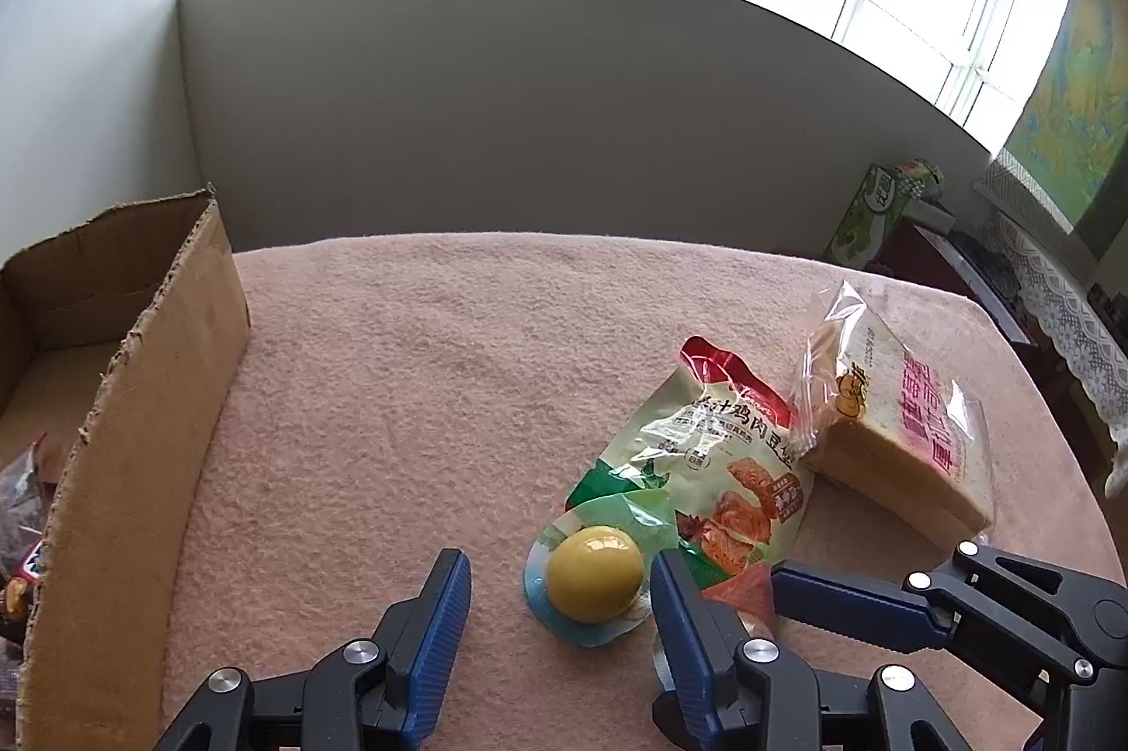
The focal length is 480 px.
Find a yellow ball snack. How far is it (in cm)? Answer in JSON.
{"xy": [598, 564], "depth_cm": 11.8}
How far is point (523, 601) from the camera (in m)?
0.126
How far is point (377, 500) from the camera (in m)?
0.135
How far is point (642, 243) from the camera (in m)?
0.241
